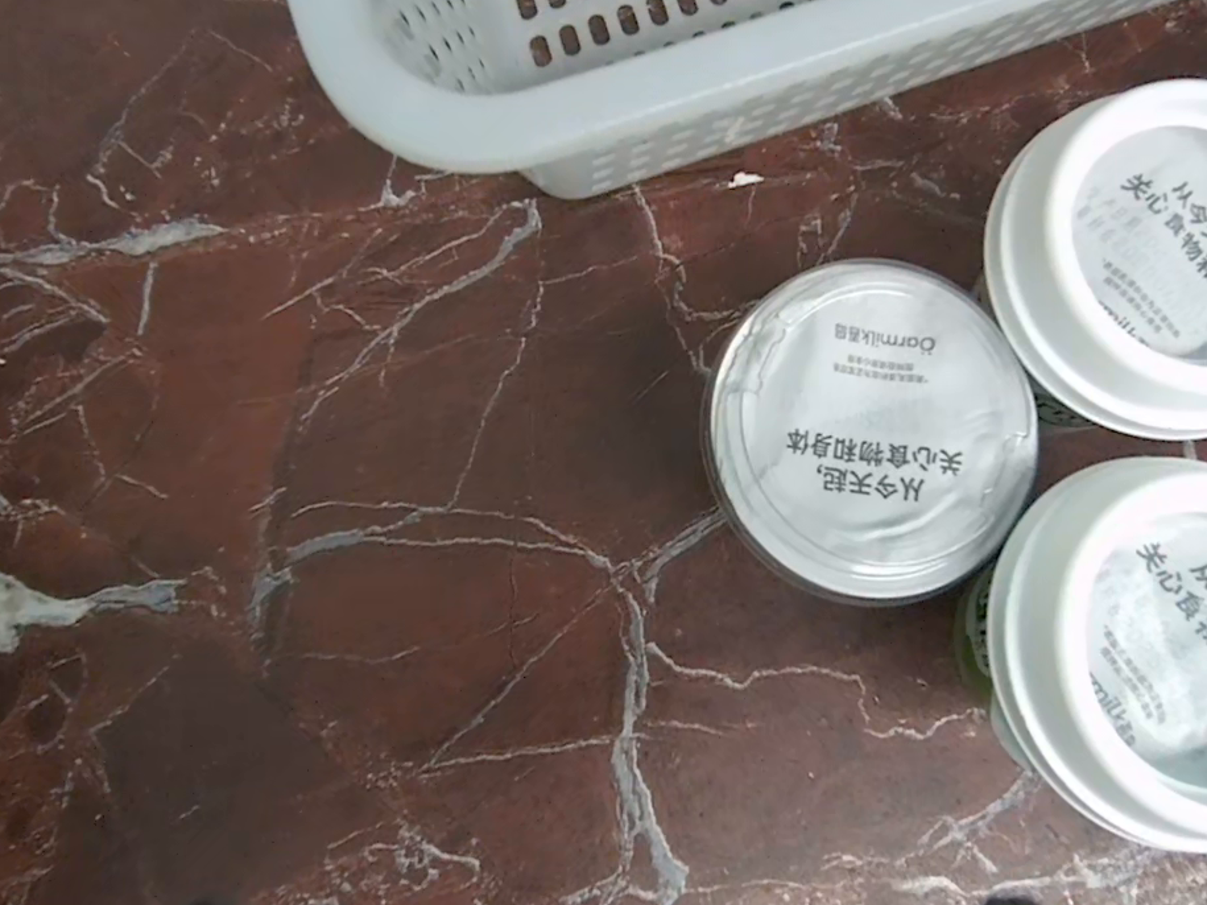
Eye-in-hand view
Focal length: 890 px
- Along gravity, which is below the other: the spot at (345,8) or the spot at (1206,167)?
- The spot at (1206,167).
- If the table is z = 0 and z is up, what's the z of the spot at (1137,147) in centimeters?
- ~7.3 cm.
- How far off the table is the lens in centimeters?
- ~25.3 cm.
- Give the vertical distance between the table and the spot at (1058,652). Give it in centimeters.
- ~7.9 cm.
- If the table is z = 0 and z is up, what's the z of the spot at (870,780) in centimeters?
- ~0.0 cm.
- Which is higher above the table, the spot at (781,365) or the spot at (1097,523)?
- The spot at (1097,523).
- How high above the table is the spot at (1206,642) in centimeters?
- ~6.9 cm.
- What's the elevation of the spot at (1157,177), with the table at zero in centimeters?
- ~6.9 cm.
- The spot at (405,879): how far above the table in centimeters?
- ~0.0 cm.
